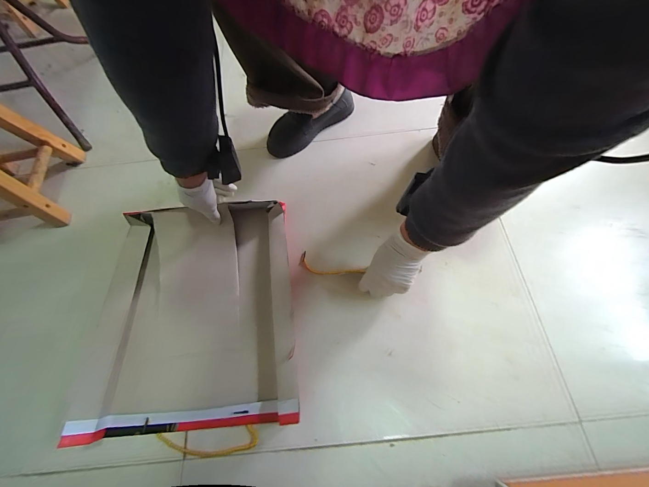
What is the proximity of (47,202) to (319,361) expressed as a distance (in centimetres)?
64.4

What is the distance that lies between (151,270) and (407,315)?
495 millimetres

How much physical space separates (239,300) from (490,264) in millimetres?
471

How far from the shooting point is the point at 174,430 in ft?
1.406

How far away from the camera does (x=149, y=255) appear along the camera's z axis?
1.771 feet

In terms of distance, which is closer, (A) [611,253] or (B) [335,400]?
(B) [335,400]

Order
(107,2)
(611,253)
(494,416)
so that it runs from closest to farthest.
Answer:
(107,2) → (494,416) → (611,253)

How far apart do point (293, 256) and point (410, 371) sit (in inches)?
11.29

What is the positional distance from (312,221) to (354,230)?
0.313 feet

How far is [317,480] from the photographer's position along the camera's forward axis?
0.403m

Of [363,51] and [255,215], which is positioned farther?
[255,215]

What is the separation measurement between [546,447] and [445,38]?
1.880 ft

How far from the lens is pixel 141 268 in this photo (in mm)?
522

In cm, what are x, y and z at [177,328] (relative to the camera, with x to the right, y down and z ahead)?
(-26.2, 15.1, 48.9)

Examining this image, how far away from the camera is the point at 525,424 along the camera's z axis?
16.20 inches

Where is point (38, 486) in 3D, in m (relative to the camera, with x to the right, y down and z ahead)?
(-0.479, 0.407, 0.459)

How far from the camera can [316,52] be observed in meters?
0.379

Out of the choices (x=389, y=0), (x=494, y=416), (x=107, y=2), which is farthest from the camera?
(x=494, y=416)

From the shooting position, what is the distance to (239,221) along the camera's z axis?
21.65 inches

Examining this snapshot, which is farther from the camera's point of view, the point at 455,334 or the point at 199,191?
the point at 455,334

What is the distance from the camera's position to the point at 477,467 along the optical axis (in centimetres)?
39.2

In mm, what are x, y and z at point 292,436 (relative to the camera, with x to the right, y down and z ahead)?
(-49, 292, 417)

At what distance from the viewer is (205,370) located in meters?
0.456
